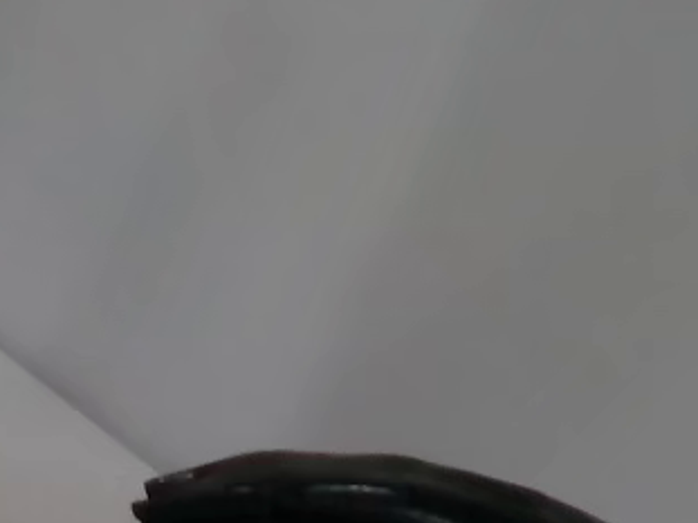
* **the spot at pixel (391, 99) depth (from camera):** 61.6 cm
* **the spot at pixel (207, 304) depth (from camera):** 67.7 cm
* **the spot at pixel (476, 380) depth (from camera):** 57.3 cm
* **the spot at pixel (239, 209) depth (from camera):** 67.0 cm
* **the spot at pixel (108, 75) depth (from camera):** 74.2 cm
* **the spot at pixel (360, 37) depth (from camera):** 63.2 cm
